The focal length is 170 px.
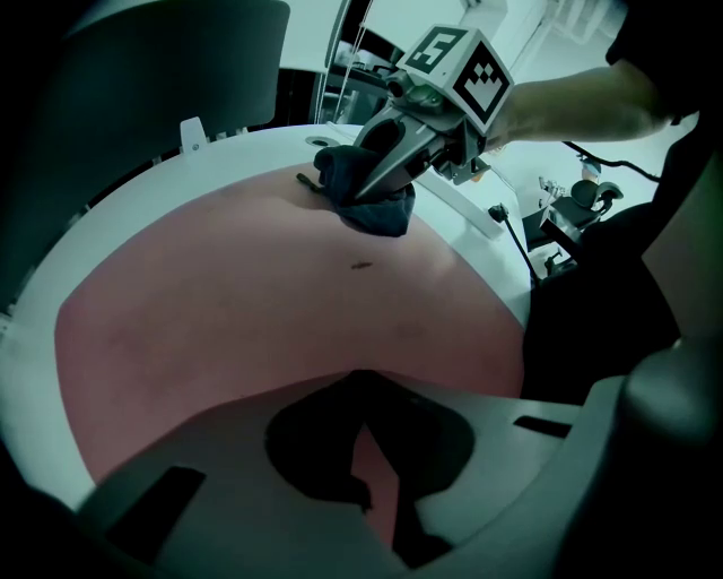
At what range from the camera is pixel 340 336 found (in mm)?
110

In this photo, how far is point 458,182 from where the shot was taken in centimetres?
18.2

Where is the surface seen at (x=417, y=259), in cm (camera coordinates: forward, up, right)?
(16.7, 3.0, 5.8)

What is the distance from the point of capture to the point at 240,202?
0.453ft

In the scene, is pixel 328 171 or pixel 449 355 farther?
pixel 328 171

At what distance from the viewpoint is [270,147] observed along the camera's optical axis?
207 millimetres

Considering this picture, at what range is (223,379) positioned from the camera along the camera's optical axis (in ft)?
0.249

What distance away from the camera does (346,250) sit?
0.146m

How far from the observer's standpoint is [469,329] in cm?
14.5

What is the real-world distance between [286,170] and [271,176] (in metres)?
0.025

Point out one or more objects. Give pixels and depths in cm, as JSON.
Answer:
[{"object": "dark cloth", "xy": [377, 213], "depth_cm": 15.8}]

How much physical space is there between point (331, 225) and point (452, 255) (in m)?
0.146

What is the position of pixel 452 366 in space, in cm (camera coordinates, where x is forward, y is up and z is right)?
(12.2, -6.3, 7.4)

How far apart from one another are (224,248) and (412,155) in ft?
0.565

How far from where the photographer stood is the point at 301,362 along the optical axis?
3.73 inches

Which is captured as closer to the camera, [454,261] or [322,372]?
[322,372]
